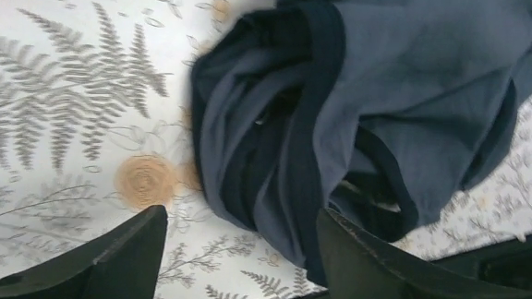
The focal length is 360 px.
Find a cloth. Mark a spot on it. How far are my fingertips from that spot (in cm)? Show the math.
Where the fingertips would meet: pixel (240, 216), depth ≈ 14.9 cm
Cloth: pixel (395, 60), depth ≈ 20.4 cm
Ahead = object depth − fingertip depth = 20.4 − 14.9 = 5.5 cm
Right of the fingertips ≈ 8.7 cm
Down from the fingertips ≈ -8.1 cm
Straight-line distance = √(ahead² + right² + down²) = √(5.5² + 8.7² + (-8.1)²) = 13.1 cm
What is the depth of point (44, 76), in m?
0.225
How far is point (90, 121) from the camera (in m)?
0.236
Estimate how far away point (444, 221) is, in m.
0.340
